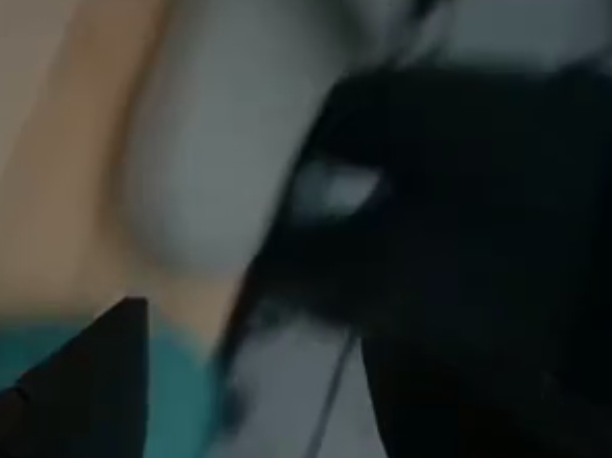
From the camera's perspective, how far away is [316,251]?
356mm

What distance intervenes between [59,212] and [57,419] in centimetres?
18.6

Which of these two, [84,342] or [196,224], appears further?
[196,224]

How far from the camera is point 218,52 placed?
25.7 cm

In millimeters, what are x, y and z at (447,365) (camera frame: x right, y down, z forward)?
(16, 16, 83)

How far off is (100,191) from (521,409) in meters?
0.21

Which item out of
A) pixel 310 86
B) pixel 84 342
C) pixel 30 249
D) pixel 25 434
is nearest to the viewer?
pixel 25 434

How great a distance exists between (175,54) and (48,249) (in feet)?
0.29

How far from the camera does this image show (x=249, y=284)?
1.137 ft

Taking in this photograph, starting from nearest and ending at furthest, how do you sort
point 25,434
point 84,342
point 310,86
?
point 25,434 → point 84,342 → point 310,86

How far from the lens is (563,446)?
6.5 cm

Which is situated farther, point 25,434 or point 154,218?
point 154,218

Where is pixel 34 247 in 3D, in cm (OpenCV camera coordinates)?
(-9.7, 0.7, 22.8)

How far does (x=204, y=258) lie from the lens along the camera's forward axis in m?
0.26

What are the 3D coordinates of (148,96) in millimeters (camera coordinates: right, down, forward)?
(-61, -51, 251)

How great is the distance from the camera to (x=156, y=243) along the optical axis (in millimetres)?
261

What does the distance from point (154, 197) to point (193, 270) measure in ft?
0.19

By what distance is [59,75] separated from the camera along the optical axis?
0.23 meters

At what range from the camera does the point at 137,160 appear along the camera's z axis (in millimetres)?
242

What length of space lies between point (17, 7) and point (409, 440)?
0.620 feet

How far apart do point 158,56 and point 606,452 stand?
22.9cm

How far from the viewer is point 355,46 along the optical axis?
328mm

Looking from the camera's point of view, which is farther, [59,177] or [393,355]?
[59,177]
